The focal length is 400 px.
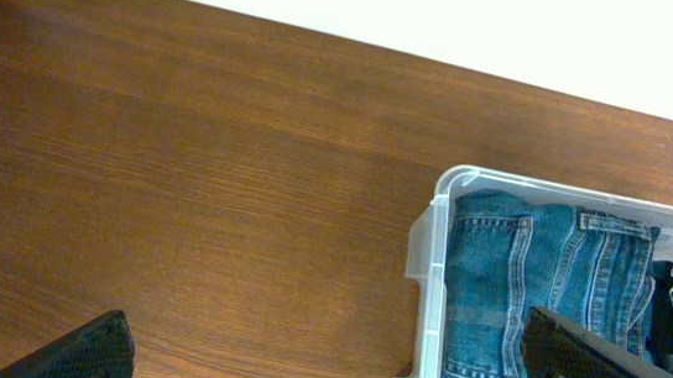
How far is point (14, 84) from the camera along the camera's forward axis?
456mm

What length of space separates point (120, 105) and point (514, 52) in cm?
47.7

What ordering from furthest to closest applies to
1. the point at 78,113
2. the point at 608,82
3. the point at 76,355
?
the point at 608,82 → the point at 78,113 → the point at 76,355

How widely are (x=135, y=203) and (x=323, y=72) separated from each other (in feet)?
0.89

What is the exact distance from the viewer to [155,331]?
401 mm

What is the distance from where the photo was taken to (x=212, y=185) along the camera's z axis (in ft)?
1.48

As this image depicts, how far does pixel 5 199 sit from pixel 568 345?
52.5cm

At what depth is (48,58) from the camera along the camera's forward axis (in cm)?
47.0

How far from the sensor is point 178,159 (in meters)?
0.45

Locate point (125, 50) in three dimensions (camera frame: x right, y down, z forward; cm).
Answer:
(-25.8, -17.0, 48.4)

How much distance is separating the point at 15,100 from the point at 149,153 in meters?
0.17

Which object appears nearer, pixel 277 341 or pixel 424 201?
pixel 277 341

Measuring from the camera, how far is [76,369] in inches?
2.92

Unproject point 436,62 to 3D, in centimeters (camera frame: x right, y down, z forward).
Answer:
(13.2, -16.8, 53.3)

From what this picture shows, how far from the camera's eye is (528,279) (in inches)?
13.44

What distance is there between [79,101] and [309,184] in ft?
0.94

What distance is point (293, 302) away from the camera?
1.398ft

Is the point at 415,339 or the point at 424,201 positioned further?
the point at 424,201

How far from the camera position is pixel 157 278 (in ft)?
1.36

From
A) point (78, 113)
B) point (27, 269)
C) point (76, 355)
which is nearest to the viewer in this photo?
point (76, 355)

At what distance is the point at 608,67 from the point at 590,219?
25.3cm

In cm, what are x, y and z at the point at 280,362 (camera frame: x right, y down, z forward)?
(-5.7, 17.7, 40.8)

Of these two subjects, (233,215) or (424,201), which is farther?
(424,201)
